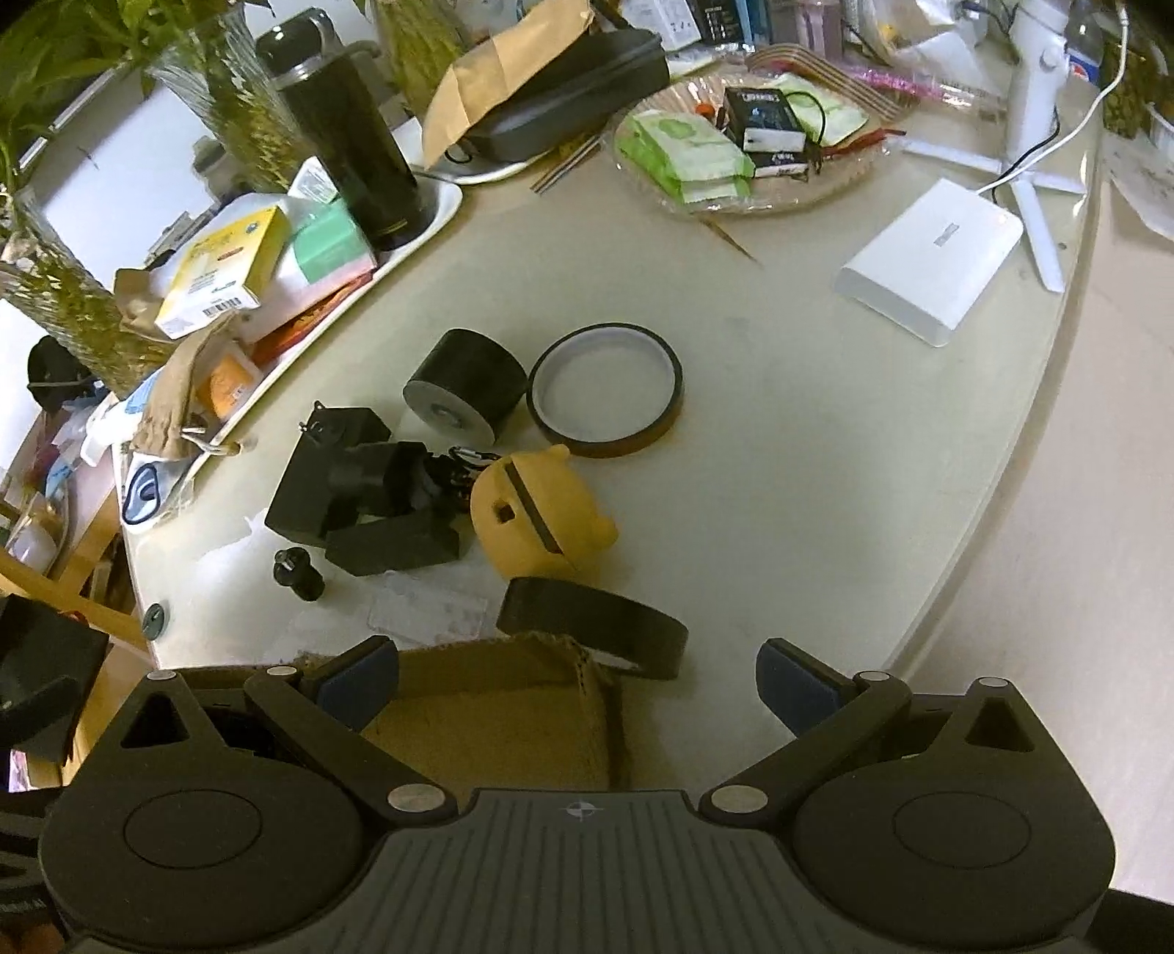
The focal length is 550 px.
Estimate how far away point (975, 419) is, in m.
0.24
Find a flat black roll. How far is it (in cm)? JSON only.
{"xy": [595, 624], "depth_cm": 17.8}
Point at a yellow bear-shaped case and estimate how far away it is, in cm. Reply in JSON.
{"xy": [536, 514], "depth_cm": 23.8}
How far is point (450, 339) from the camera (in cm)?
27.7
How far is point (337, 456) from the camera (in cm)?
29.8
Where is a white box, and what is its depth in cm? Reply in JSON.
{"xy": [932, 261], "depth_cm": 26.2}
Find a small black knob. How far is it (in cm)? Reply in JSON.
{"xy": [298, 573], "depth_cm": 27.8}
